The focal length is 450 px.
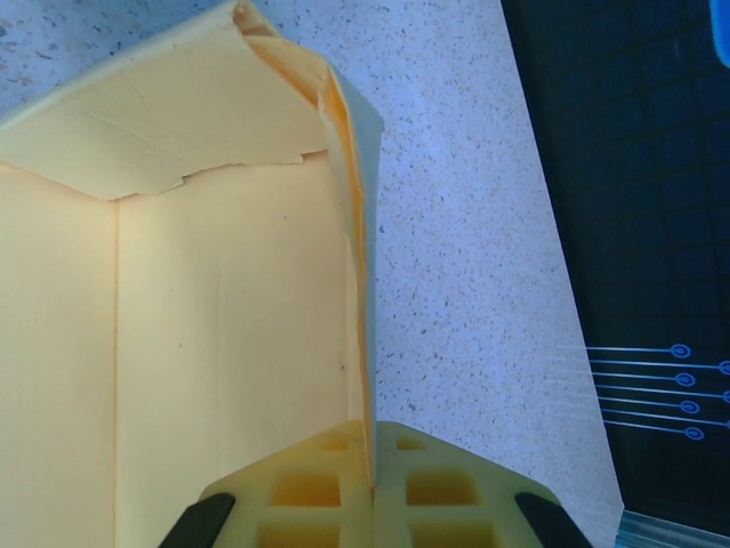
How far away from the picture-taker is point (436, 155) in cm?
30.6

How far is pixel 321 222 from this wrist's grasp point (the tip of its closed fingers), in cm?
5.5

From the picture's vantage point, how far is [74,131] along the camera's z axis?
0.10 metres

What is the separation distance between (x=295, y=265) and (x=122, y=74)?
0.06 m

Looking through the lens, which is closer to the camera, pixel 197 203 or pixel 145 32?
pixel 197 203

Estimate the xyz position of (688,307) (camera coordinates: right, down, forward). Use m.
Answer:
(0.323, 0.029, 0.444)

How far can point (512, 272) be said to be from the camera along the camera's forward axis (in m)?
0.38

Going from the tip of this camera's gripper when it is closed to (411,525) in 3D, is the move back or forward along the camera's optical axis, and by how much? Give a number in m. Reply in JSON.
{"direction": "back", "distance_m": 0.036}

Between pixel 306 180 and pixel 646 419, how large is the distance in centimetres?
57.4

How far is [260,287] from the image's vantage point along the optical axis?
0.12 metres

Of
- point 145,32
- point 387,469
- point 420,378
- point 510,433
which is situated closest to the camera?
point 387,469

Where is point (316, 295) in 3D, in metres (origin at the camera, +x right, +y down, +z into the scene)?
(-0.013, 0.004, 0.116)

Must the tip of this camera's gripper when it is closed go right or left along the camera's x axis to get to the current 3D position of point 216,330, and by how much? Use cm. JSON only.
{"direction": "left", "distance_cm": 4.5}

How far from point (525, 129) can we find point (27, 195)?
397mm

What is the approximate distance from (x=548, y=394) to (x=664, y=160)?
0.780 ft

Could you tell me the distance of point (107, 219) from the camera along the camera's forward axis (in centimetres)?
14.3

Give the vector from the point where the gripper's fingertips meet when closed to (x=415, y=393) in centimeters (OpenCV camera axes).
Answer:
(2.9, 3.6, 18.3)

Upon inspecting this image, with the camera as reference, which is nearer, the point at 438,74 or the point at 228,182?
the point at 228,182

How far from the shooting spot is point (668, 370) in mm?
484

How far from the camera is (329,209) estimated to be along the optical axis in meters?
0.11

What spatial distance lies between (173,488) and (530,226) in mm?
366

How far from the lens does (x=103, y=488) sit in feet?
0.46

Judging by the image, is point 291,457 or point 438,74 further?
point 438,74

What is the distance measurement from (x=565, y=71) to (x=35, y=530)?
48.0cm

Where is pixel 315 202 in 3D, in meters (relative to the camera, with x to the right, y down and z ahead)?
(-0.013, -0.019, 0.114)

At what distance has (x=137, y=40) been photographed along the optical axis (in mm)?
166

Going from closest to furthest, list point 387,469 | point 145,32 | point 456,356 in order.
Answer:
point 387,469
point 145,32
point 456,356
